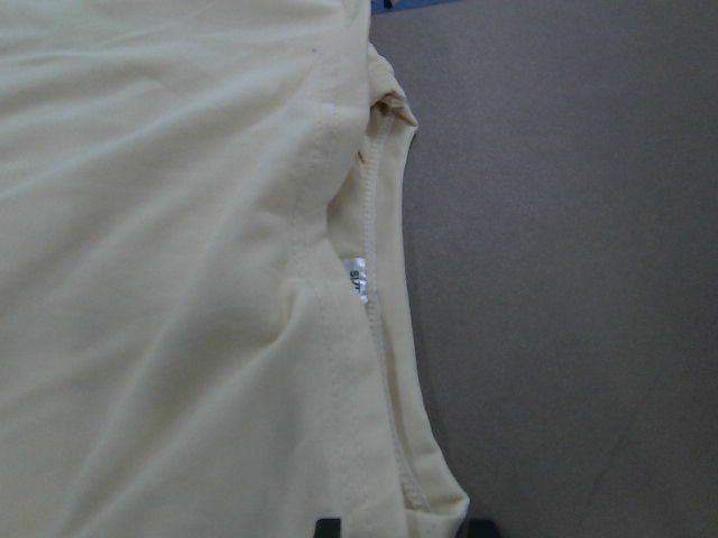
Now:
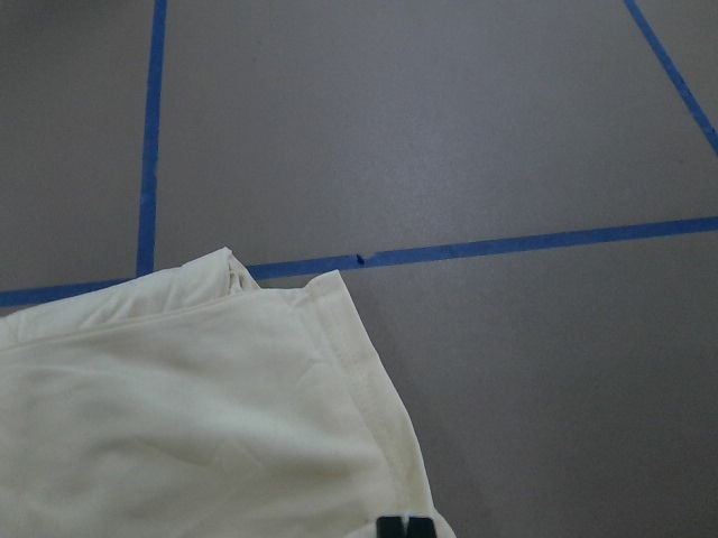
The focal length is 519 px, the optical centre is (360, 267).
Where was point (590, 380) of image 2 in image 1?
[677, 101]
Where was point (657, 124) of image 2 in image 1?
out of view
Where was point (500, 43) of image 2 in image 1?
out of view
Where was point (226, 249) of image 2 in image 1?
out of view
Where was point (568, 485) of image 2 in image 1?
[654, 207]
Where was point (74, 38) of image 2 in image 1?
out of view
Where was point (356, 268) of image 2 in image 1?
[384, 11]
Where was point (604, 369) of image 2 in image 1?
[694, 89]
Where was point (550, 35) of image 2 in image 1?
out of view
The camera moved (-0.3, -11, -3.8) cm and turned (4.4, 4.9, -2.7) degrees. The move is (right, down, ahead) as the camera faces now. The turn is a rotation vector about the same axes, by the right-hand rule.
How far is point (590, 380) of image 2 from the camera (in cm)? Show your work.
Same point in image 1: (677, 101)
Lens distortion: small
Without the rotation = (677, 101) rotated by (-4.4, -4.9, 2.7) degrees = (619, 164)
Disparity in y = 164 - 380 = -216 px
Pixels from centre = 164 - 267 = -103 px
Depth = (focal length × move down - pixels from centre × move ahead) / disparity = (519 × (-11) - (-103) × (-3.8)) / (-216) = (-5709 - 391.4) / (-216) = -6100.4 / (-216) = 28.2 cm
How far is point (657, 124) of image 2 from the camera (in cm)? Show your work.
Same point in image 1: out of view, so can't triangulate
Depth ≈ 37.6 cm
